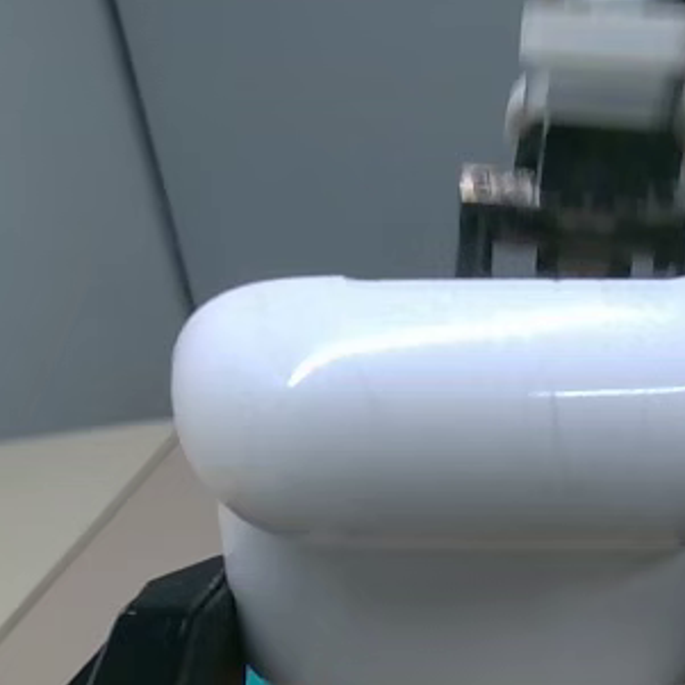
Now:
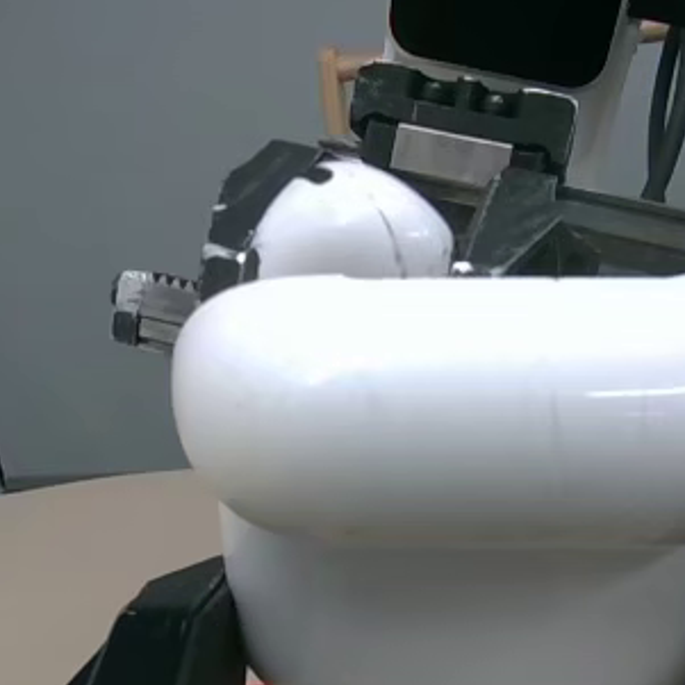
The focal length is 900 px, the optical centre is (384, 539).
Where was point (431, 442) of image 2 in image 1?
moved
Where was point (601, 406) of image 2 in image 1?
moved
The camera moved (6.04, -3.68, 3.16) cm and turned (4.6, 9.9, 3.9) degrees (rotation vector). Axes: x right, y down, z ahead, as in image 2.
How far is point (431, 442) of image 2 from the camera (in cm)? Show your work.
In image 1: it moved, so can't triangulate
Depth ≈ 6.5 cm
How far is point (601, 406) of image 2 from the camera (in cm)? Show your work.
In image 1: it moved, so can't triangulate
Depth ≈ 6.5 cm
